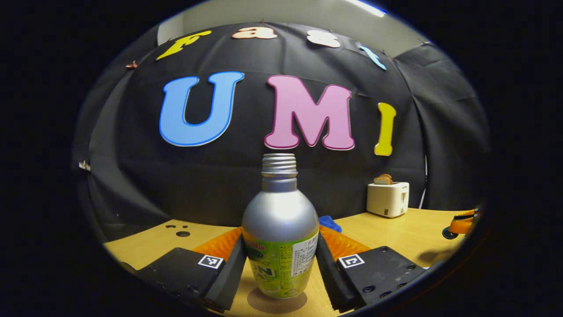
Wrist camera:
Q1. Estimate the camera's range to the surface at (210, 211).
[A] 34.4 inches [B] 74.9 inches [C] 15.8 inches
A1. C

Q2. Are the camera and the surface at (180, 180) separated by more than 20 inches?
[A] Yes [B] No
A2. B

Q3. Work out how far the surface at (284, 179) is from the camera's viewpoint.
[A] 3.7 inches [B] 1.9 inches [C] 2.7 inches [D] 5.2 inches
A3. A

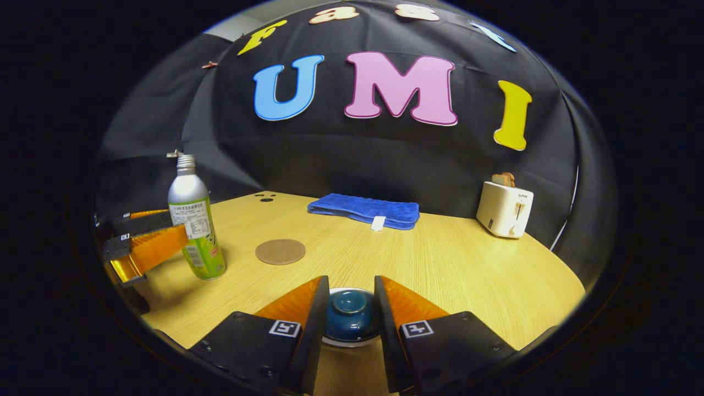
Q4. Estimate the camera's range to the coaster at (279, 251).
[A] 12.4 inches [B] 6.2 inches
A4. A

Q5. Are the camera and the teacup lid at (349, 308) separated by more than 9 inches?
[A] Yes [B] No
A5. B

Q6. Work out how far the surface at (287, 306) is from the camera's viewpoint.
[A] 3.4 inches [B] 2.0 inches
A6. A

